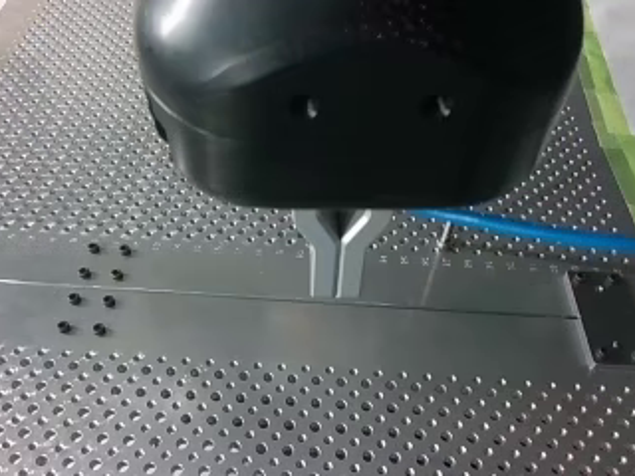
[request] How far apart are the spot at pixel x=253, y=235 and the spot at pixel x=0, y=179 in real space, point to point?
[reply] 27.8 cm.
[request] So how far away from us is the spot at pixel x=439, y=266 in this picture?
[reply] 57.7 cm.
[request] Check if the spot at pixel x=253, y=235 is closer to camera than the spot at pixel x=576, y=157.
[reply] Yes.
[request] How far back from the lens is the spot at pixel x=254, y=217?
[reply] 60.9 cm.
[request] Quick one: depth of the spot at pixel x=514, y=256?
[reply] 59.0 cm.
